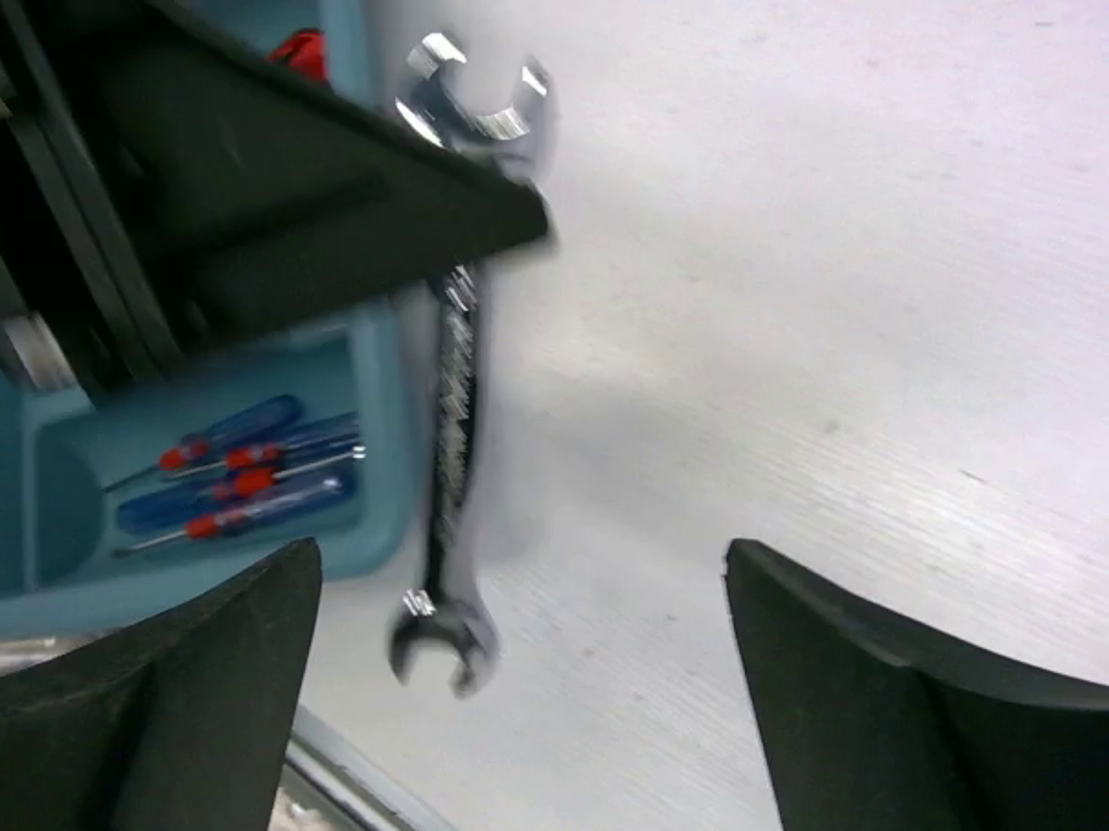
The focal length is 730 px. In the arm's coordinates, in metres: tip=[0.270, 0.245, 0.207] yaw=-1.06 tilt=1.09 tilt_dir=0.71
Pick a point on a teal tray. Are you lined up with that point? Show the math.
Teal tray: pixel (6, 554)
Going straight down, the gripper lands at: (682, 581)
Offset right in the image ≈ -0.379 m
Offset up in the image ≈ 0.019 m
Image right, in the arm's axes = (cos(yaw), sin(yaw)) = (cos(-1.06), sin(-1.06)) = (0.489, -0.872)
Image up, in the arm's axes = (-sin(yaw), cos(yaw)) = (0.872, 0.489)
Move = offset right × image right + offset up × image up = -0.379 × (0.489, -0.872) + 0.019 × (0.872, 0.489) = (-0.169, 0.340) m
New position = tip + move = (0.270, 0.245) + (-0.169, 0.340) = (0.101, 0.585) m
Length of the move = √((-0.169)² + 0.340²) = 0.380 m
Lined up (within 0.02 m)? 0.380 ≥ 0.02, so no
